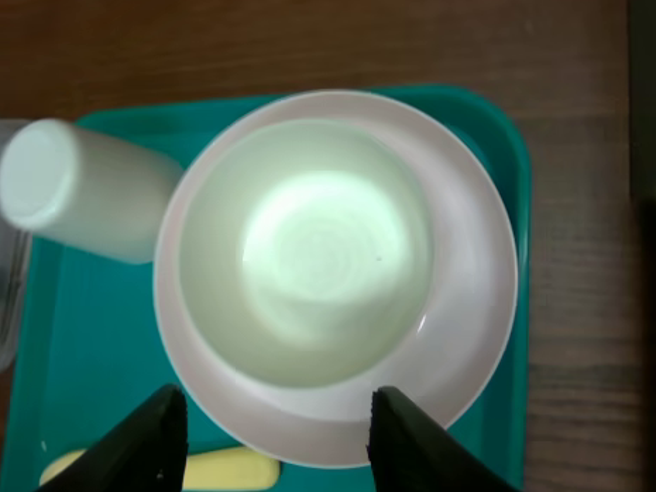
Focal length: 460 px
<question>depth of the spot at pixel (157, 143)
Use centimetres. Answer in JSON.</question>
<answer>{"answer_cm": 29.4}</answer>
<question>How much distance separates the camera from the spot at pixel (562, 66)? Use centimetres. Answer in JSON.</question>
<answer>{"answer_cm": 23.6}</answer>
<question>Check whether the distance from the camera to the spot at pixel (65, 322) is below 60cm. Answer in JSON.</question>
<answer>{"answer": true}</answer>
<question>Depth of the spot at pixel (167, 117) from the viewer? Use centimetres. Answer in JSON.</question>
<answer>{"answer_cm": 28.3}</answer>
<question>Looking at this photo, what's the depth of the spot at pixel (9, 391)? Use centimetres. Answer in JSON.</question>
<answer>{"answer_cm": 30.7}</answer>
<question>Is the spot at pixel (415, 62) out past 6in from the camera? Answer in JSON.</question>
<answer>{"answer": true}</answer>
